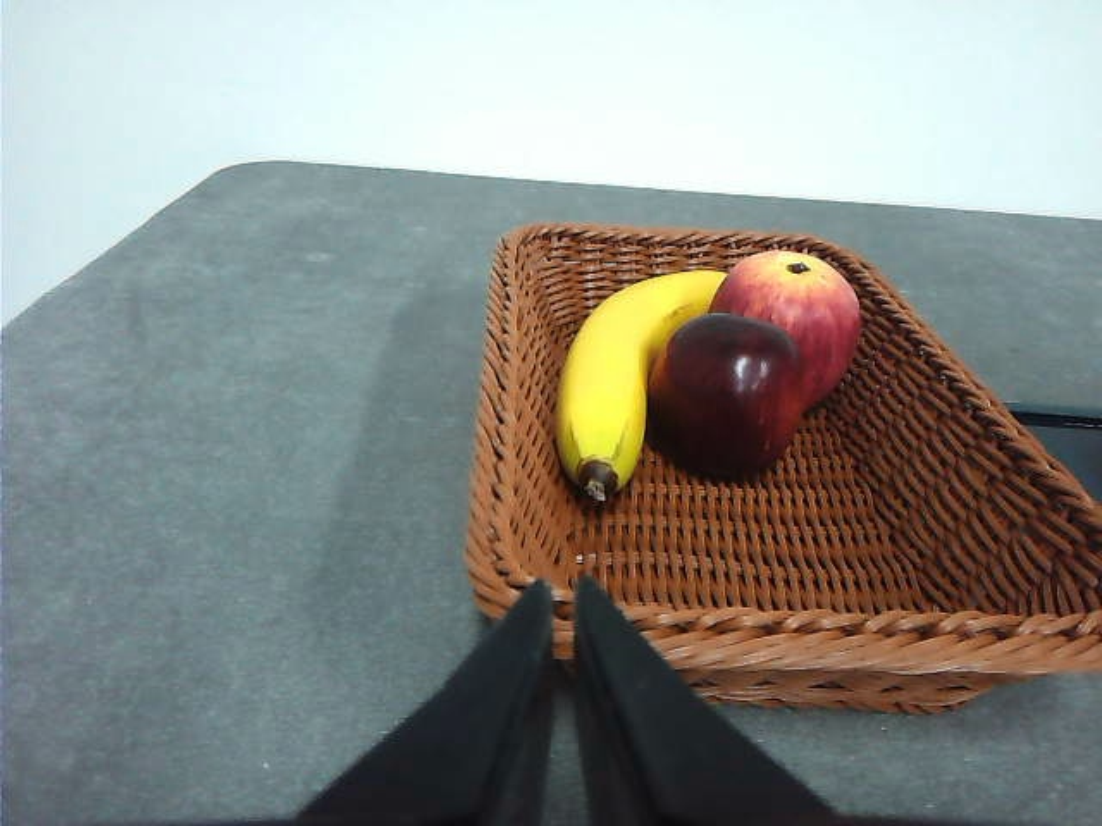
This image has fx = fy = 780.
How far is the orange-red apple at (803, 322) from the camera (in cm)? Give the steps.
True size ≈ 6.8 cm
Endpoints: (745, 258), (846, 369)
Size in pixels = √((846 - 745)² + (369 - 258)²) = 150 px
Distance = focal length × true size / size in pixels = 780 × 6.8 / 150 = 35.4 cm
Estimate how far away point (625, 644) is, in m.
0.098
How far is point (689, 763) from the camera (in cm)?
7.4
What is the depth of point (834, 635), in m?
0.195
